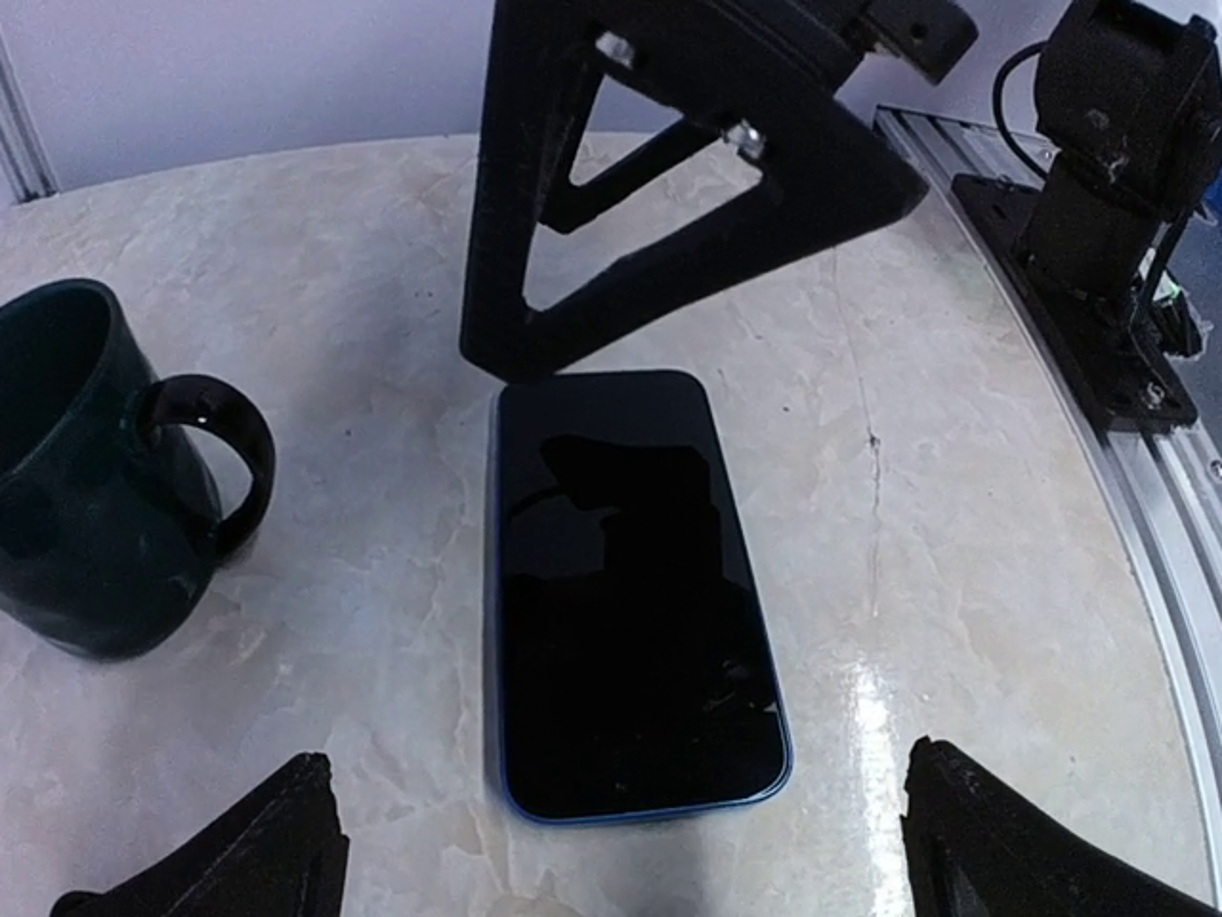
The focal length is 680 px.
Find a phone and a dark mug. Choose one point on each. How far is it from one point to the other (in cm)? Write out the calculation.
Phone: at (638, 705), depth ≈ 16.1 cm
Dark mug: at (117, 539), depth ≈ 14.2 cm
Offset across the image ≈ 14.2 cm
Depth offset = 16.1 - 14.2 = 1.9 cm
Straight-line distance = √(offset across the image² + depth offset²) = √(14.2² + 1.9²) = 14.3 cm
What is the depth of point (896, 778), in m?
0.154
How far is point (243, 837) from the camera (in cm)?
6.8
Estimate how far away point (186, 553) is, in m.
0.170
